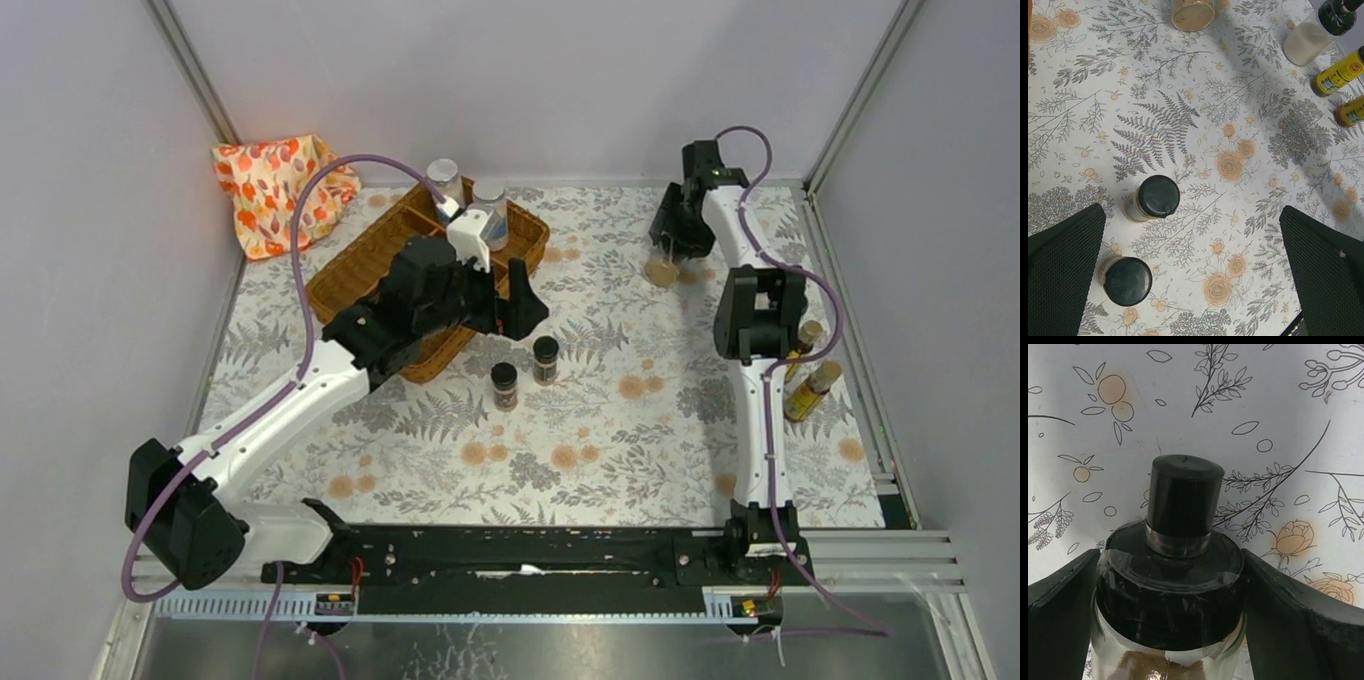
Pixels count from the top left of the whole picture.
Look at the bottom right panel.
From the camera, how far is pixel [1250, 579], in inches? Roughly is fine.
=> Around 5 in.
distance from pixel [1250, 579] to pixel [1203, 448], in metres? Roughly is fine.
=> approx 0.06 m
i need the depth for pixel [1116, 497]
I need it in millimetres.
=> 146 mm from the camera.
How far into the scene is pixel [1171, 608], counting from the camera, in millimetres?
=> Roughly 95 mm.
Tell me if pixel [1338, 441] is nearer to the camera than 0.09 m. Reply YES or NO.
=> NO
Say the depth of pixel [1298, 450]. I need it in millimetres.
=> It's 132 mm away.
